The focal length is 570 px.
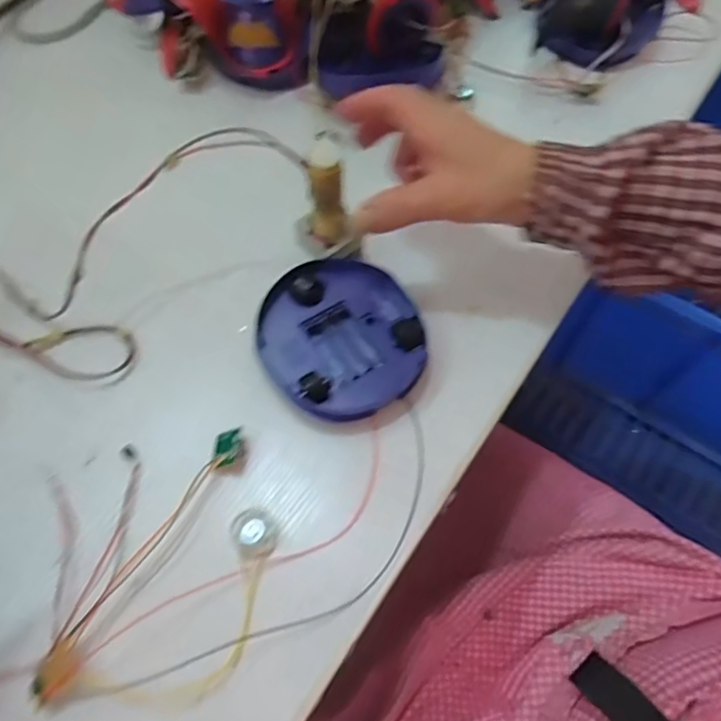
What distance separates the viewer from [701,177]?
30.2 centimetres

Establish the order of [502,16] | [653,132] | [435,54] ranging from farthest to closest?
[502,16], [435,54], [653,132]

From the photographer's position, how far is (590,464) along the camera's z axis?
29.11 inches

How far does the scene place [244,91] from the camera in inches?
19.80

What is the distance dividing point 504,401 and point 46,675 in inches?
11.94

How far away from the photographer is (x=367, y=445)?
1.263 feet

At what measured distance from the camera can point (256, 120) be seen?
0.502 metres

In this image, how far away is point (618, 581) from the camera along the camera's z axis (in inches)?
17.84

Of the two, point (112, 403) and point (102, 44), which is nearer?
point (112, 403)

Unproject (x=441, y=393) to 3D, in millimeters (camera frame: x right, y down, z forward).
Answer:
(53, 22, 374)

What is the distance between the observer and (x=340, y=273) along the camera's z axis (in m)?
0.389

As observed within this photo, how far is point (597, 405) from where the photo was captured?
0.768m

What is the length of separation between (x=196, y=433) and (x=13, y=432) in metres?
0.112

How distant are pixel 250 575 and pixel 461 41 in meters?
0.501

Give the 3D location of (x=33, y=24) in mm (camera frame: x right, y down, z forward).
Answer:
(-309, -318, 536)

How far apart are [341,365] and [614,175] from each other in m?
0.193

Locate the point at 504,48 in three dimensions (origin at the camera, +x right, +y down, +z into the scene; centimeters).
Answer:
(13.9, -30.2, 55.0)

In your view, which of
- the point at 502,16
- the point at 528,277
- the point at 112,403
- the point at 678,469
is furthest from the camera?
the point at 678,469

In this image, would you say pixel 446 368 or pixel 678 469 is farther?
pixel 678 469

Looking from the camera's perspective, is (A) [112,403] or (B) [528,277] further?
(B) [528,277]

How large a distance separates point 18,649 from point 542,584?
37.5 cm

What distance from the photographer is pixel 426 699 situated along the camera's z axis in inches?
17.61

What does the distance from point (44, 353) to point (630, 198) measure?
0.375 metres
